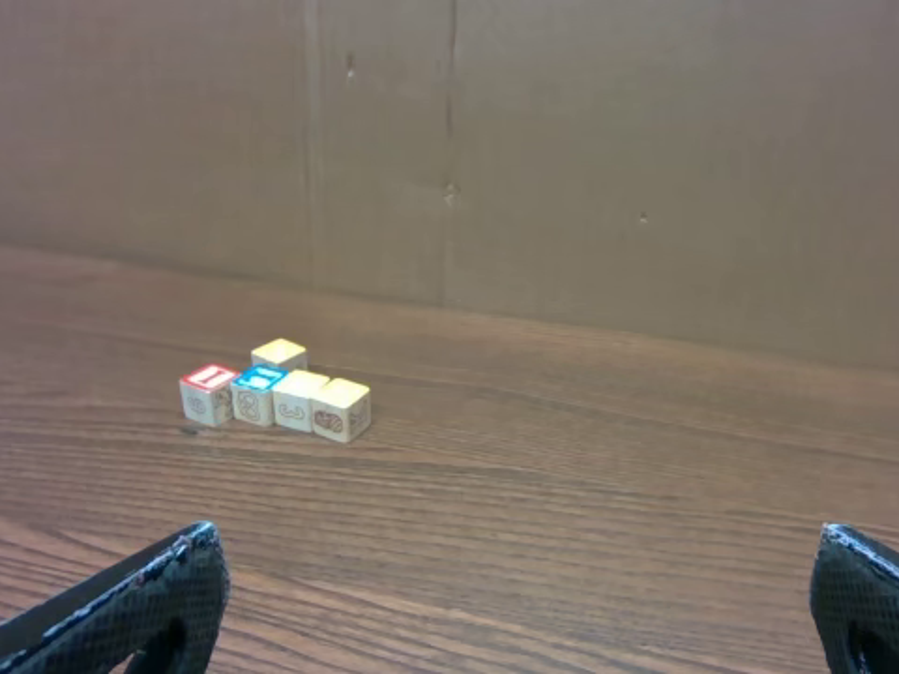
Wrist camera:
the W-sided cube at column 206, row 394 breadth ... 0.03 m.
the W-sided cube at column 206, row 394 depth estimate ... 0.42 m.
